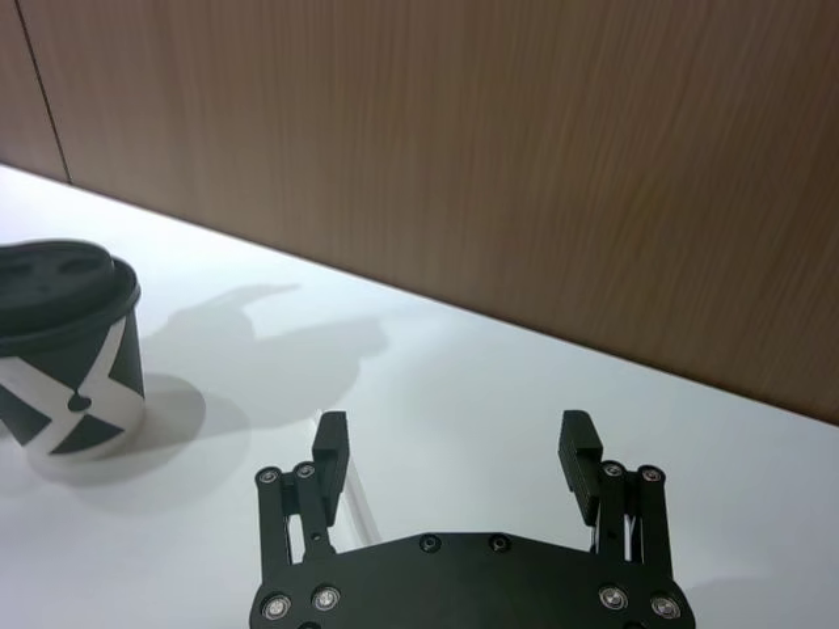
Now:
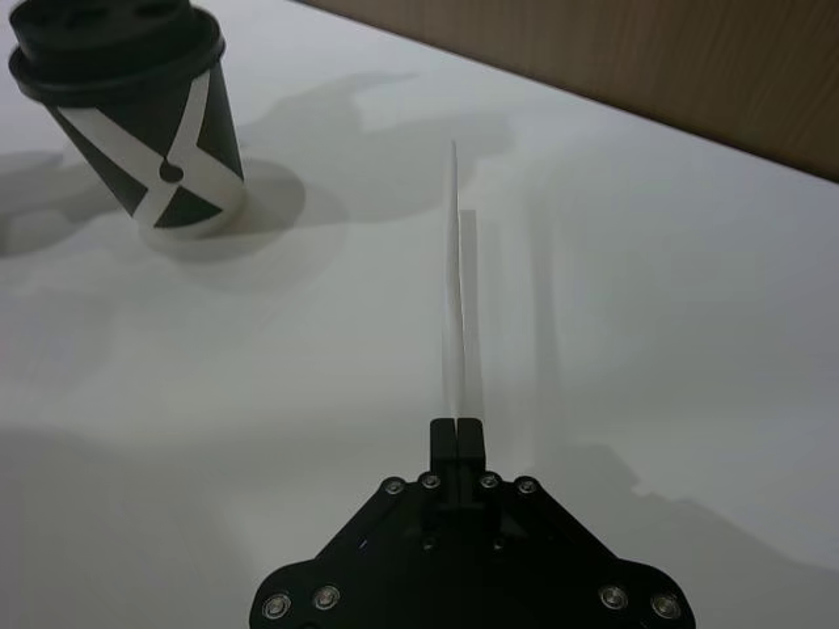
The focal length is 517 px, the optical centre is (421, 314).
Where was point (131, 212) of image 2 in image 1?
[24, 442]
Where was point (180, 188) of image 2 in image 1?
[86, 415]
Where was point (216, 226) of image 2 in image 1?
[116, 445]
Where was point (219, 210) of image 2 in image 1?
[121, 430]
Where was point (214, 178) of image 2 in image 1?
[119, 403]
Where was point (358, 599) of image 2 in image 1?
on the gripper
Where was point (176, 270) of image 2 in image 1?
[71, 496]
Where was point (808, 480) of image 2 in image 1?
hidden
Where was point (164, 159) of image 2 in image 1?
[75, 392]
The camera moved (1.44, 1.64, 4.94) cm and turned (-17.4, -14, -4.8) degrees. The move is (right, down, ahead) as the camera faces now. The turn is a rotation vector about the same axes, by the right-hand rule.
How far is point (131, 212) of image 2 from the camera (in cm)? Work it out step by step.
Same point in image 1: (24, 442)
Lens distortion: small
Without the rotation = (24, 442) rotated by (17.4, 14, 4.8) degrees = (199, 252)
Disparity in x = 199 - 131 = 68 px
Pixels from centre = 199 - 421 = -222 px
Depth = (focal length * move right - pixels from centre * move ahead) / disparity = (517 * 1.44 - (-222) * 4.94) / 68 = (744.48 - (-1096.68)) / 68 = 1841.16 / 68 = 27.1 cm
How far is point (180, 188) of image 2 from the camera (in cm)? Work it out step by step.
Same point in image 1: (86, 415)
Lens distortion: small
Without the rotation = (86, 415) rotated by (17.4, 14, 4.8) degrees = (245, 233)
Disparity in x = 245 - 180 = 65 px
Pixels from centre = 245 - 421 = -176 px
Depth = (focal length * move right - pixels from centre * move ahead) / disparity = (517 * 1.44 - (-176) * 4.94) / 65 = (744.48 - (-869.44)) / 65 = 1613.92 / 65 = 24.8 cm
